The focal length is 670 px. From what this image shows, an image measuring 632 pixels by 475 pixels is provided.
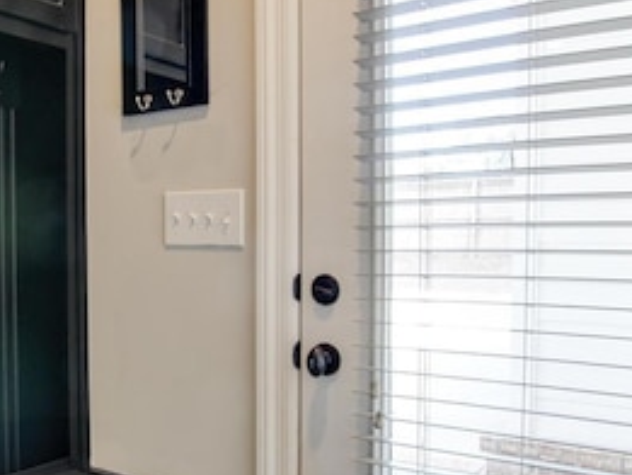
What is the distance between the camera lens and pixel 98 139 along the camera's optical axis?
167 centimetres

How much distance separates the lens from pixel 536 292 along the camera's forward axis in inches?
48.8

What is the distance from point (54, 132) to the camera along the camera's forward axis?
1677 mm

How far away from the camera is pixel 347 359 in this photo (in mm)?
1395

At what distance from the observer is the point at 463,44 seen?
1.29 m

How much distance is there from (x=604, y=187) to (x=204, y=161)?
802mm

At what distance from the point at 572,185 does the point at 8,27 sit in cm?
125

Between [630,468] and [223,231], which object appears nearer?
[630,468]

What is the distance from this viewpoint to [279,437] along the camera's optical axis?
1436 millimetres

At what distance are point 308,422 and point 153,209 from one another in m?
0.63

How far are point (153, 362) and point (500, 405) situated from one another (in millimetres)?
804

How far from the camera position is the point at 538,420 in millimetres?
1236

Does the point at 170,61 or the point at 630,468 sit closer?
the point at 630,468

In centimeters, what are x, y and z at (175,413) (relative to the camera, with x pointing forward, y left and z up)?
(158, 35, -43)

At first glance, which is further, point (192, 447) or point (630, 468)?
point (192, 447)

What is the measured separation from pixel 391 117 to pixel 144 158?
622mm

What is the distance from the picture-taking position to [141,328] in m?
1.62

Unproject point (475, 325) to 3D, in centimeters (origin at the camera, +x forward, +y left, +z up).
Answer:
(128, -27, -17)

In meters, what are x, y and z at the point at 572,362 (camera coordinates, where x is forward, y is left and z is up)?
(1.21, -0.41, -0.21)

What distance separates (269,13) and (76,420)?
1143 mm

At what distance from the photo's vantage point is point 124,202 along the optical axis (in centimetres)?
164
